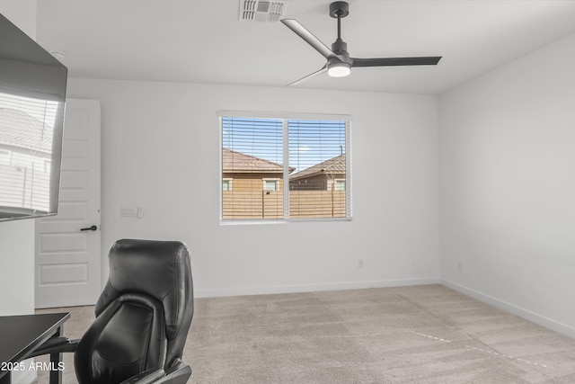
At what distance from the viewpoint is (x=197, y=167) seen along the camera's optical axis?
436 centimetres

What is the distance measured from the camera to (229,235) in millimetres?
4426

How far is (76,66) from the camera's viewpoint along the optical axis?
3713 mm

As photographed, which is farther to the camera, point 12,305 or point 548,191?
point 548,191

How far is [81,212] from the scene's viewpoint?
399 cm

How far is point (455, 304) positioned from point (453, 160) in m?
1.85

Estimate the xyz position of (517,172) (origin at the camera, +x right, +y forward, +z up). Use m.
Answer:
(2.41, 3.66, 0.21)

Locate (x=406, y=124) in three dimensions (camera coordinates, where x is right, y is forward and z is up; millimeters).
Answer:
(1670, 4898, 945)

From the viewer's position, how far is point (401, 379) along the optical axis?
2.39 metres

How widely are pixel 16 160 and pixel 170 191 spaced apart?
2606 millimetres

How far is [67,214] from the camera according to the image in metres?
3.96

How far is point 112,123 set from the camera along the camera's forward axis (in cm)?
418

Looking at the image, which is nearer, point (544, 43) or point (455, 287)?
point (544, 43)

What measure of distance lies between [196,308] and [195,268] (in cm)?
57

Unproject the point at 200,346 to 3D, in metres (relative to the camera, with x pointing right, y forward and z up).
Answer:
(-0.73, 2.93, -1.30)

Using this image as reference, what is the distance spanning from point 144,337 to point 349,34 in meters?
2.78

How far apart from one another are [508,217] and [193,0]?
3708 millimetres

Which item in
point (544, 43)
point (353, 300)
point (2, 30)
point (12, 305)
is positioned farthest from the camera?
point (353, 300)

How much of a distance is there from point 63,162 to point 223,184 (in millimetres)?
1815

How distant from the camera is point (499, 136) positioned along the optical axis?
3.90m

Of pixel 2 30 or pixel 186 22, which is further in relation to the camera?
pixel 186 22

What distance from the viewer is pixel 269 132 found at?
15.2 ft

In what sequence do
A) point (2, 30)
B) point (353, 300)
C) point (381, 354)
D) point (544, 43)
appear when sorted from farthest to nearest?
1. point (353, 300)
2. point (544, 43)
3. point (381, 354)
4. point (2, 30)
